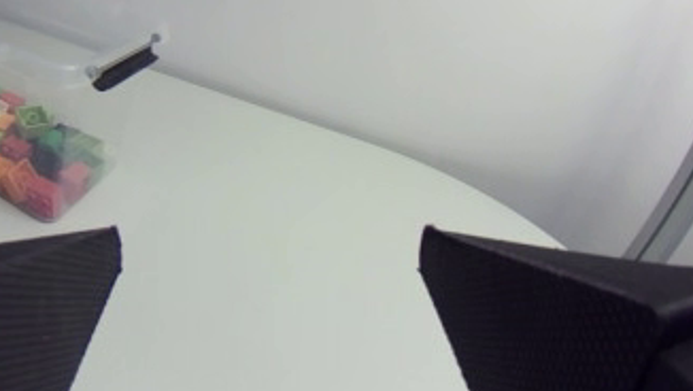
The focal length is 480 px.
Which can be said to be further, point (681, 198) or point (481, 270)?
point (681, 198)

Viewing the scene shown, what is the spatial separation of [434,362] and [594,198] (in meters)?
0.614

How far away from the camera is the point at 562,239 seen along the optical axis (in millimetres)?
935

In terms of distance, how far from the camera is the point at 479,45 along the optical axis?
0.732 meters

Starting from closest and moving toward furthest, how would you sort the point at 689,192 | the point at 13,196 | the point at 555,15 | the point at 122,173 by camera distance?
the point at 13,196, the point at 122,173, the point at 689,192, the point at 555,15

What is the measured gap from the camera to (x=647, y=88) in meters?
0.759

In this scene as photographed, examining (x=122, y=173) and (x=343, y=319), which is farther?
(x=122, y=173)

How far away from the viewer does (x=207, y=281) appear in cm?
43.1

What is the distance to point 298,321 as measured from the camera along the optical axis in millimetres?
435

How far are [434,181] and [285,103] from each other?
0.277 metres

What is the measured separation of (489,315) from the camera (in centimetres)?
8.1

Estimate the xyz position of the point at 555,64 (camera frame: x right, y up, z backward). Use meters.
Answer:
(0.360, 0.205, -0.744)

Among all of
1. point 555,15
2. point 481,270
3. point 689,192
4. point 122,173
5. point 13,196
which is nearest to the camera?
point 481,270

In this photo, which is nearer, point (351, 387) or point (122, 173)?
point (351, 387)

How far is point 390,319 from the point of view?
0.479 metres

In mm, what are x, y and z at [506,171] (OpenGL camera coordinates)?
(294, 37, -852)

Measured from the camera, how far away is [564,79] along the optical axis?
757mm

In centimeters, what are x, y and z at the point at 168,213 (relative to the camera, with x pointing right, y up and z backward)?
(-18.5, -2.2, -48.6)

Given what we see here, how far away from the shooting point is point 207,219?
0.501 m

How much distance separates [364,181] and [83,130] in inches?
15.94

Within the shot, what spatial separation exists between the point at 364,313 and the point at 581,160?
58.6 cm

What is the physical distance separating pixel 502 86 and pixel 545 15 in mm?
138

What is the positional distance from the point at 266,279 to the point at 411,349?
15.7 cm
